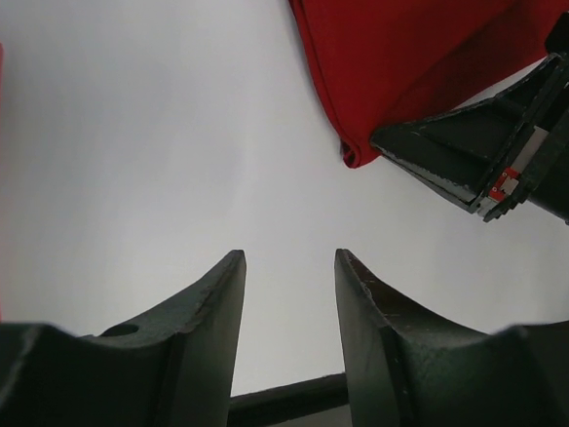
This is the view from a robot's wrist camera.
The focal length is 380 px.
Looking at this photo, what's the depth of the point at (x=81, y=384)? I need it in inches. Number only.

1.7

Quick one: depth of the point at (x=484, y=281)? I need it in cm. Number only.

38.2

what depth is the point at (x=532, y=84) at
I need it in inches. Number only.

8.1

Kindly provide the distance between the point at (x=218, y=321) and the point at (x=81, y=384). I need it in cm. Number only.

5.7

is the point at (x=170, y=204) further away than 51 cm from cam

No

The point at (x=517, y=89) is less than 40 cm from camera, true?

Yes

